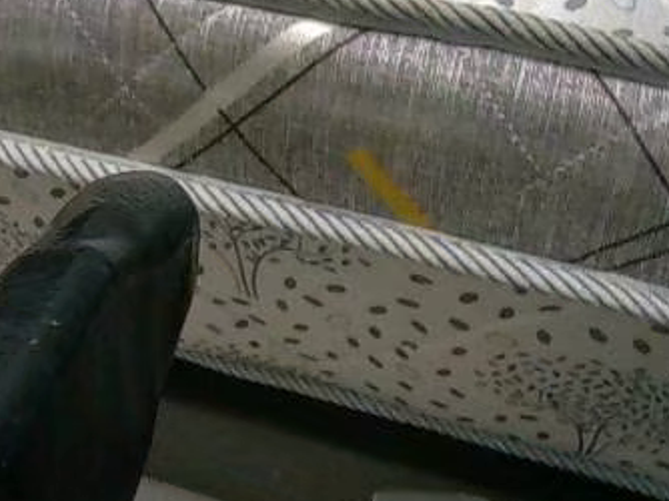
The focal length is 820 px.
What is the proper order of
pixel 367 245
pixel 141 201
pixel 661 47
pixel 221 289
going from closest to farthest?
1. pixel 141 201
2. pixel 661 47
3. pixel 367 245
4. pixel 221 289

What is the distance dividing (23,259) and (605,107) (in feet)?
0.63

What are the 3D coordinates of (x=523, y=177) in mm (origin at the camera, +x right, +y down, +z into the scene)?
(58, -22, 244)

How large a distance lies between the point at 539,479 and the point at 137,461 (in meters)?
0.34

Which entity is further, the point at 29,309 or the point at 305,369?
the point at 305,369

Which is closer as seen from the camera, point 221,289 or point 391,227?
point 391,227

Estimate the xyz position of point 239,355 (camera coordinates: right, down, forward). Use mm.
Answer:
(-45, 49, 395)

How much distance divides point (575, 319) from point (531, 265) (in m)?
0.03

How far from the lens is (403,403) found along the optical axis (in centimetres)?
37.8

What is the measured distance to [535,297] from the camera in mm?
271

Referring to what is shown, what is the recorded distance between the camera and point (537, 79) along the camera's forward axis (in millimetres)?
235

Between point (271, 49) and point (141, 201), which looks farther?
point (271, 49)

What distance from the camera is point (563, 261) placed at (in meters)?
0.26

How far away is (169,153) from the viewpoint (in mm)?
286

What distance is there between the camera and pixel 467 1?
0.825 ft

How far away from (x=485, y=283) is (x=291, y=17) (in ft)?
0.36

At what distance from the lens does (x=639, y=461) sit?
1.137 ft

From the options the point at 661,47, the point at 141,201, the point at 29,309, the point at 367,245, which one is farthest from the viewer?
the point at 367,245

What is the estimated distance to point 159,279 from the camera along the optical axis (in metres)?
0.09

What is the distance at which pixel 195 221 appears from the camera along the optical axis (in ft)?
0.34

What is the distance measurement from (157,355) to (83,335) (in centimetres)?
2.2

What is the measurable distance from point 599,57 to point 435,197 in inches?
2.64

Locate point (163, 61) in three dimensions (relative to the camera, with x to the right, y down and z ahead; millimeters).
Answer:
(-57, -63, 269)
